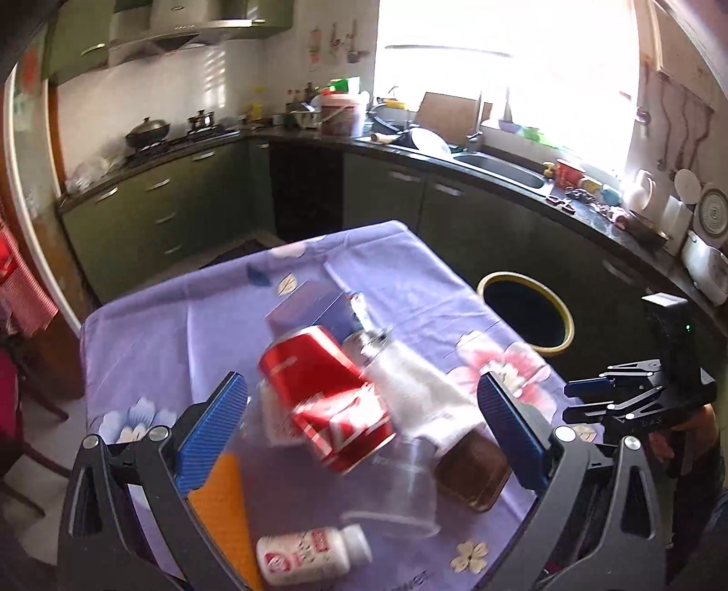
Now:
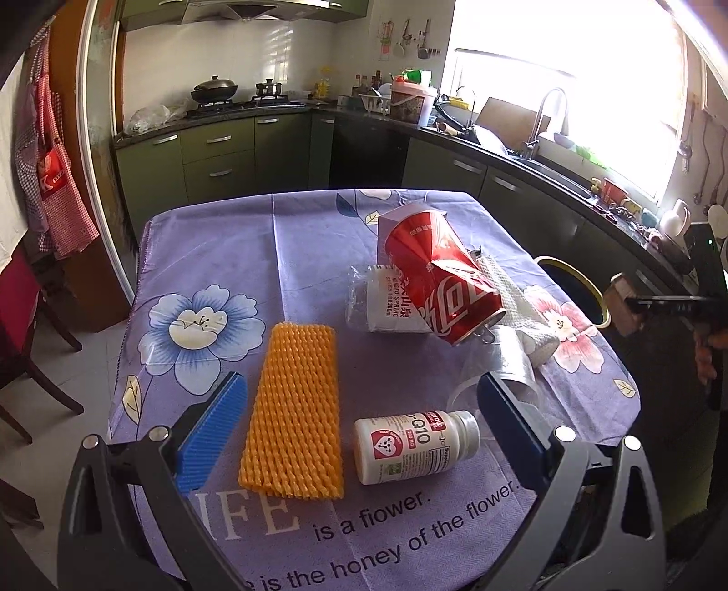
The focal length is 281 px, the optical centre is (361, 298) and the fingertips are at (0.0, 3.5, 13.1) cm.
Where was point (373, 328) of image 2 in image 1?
[272, 445]
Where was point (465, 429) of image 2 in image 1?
[351, 549]
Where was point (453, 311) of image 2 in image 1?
[320, 455]
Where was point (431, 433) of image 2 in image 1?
[315, 554]
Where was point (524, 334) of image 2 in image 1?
[429, 441]
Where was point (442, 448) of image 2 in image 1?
[327, 565]
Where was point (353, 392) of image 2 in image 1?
[260, 510]
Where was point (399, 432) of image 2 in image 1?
[287, 553]
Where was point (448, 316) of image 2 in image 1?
[321, 459]
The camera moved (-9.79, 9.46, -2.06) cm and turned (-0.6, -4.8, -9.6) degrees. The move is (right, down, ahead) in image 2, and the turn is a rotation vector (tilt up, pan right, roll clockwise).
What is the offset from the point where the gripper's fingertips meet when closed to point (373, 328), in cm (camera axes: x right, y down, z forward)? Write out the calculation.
Same point in image 1: (272, 445)
Lens distortion: too large to triangulate
Estimated depth ≈ 25.4 cm
Right of the camera = (x − centre x) × depth / focal length = (373 − 361) × 25.4 / 281 = 1.1 cm
Down from the camera = (y − centre y) × depth / focal length = (328 − 298) × 25.4 / 281 = 2.7 cm
From the fingertips = (right, down, depth) − fingertips = (1.1, 2.7, 25.4) − (0.0, 3.5, 13.1) = (1.1, -0.8, 12.3) cm
If I closed now, would that point be between the fingertips? no
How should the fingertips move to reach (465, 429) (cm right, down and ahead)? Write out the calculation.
Same point in image 1: (351, 549)
Lens distortion: too large to triangulate
Estimated depth ≈ 16.9 cm
Right of the camera ≈ 7.2 cm
Down from the camera ≈ 9.1 cm
From the fingertips = (right, down, depth) − fingertips = (7.2, 9.1, 16.9) − (0.0, 3.5, 13.1) = (7.2, 5.6, 3.8) cm
If I closed now, would that point be between the fingertips? no
